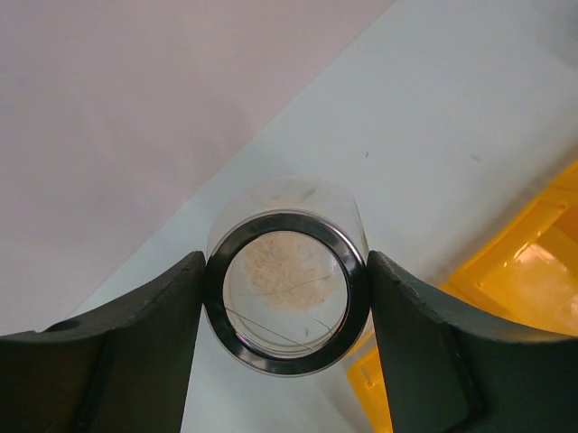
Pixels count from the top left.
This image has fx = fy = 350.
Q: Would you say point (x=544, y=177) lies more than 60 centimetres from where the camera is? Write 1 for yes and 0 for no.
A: 0
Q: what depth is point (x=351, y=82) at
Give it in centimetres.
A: 38.4 centimetres
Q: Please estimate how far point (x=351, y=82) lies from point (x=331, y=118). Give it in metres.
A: 0.046 metres
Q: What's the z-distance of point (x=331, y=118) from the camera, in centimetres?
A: 38.2 centimetres
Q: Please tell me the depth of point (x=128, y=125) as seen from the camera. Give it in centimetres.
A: 27.9 centimetres
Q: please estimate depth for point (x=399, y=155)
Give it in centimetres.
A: 36.0 centimetres
